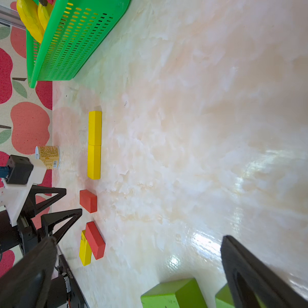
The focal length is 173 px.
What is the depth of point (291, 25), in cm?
11.1
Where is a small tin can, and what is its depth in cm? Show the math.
Position in the image: (48, 157)
Endpoints: (47, 146), (47, 169)
Size in pixels = 169 - 146 = 23 px
Real size ≈ 7.2 cm
Depth = focal length · real size / size in pixels = 173 · 7.2 / 23 = 54.2 cm
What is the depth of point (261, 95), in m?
0.124
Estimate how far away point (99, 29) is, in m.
0.277
